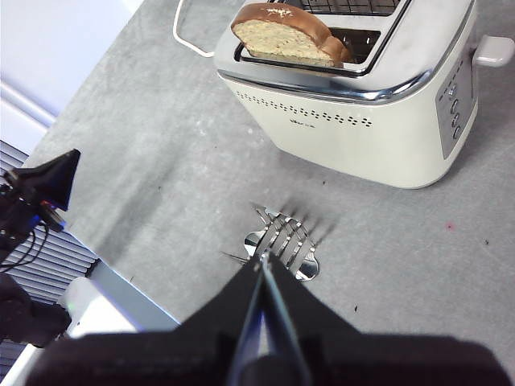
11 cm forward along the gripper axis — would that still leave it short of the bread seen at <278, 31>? Yes.
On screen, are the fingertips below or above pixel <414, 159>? In the frame, the fingertips are below pixel <414, 159>.
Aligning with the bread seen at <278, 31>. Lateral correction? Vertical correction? Translate 1 cm right and 9 cm up.
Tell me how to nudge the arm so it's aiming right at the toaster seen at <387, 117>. Move the gripper 10 cm right and 2 cm up.
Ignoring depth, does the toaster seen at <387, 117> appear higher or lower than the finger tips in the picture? In the picture, the toaster seen at <387, 117> appears higher than the finger tips.
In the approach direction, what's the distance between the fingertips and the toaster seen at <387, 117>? Looks like 20 cm.
